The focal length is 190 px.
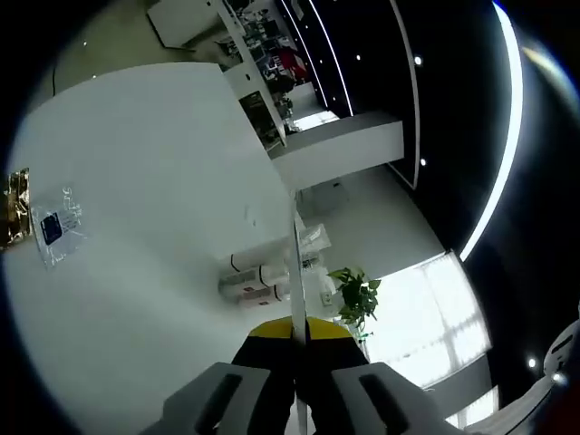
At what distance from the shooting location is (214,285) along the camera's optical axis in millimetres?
271

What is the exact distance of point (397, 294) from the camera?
2246 millimetres

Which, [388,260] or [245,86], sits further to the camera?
[388,260]

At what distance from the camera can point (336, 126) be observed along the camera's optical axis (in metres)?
2.556

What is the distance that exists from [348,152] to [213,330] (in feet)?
9.141

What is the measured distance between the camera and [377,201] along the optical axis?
3162 mm

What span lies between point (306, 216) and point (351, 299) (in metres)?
2.507

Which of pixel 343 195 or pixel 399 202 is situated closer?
pixel 399 202

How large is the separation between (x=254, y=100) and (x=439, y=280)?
12.919 feet

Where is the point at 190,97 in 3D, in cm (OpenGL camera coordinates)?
(-25.9, 31.8, -32.4)

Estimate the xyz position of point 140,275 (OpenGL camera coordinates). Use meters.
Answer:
(-0.169, -0.050, -0.149)

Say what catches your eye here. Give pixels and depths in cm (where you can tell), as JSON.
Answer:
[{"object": "potted plant", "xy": [358, 292], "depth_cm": 103.7}, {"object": "gold packet", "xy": [13, 210]}, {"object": "blue label", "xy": [54, 228]}]

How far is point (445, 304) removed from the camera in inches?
73.88

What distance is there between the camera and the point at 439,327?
5.724 ft

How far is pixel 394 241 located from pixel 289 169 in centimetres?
192.1

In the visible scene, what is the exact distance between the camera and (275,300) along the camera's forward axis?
0.292 metres

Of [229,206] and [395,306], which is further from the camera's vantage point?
[395,306]

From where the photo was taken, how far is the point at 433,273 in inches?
86.03
